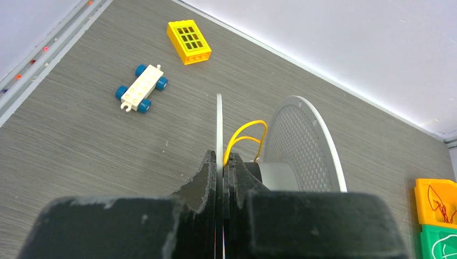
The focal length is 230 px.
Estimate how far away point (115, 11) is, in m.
0.522
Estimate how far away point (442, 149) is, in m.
0.763
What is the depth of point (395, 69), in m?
0.638
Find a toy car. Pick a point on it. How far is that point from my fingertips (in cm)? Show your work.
Where the fingertips would meet: pixel (223, 158), depth ≈ 14.9 cm
Toy car: pixel (132, 95), depth ≈ 42.6 cm
Ahead = object depth − fingertip depth = 42.6 − 14.9 = 27.7 cm
Right of the fingertips ≈ -17.4 cm
Down from the fingertips ≈ -8.1 cm
Straight-line distance = √(ahead² + right² + down²) = √(27.7² + (-17.4)² + (-8.1)²) = 33.7 cm
